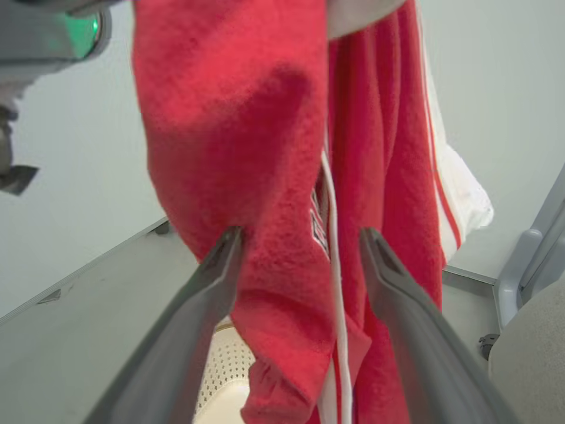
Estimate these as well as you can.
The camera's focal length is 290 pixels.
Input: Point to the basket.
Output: [226, 365]
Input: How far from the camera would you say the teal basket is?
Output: No teal basket in view, so I can't say.
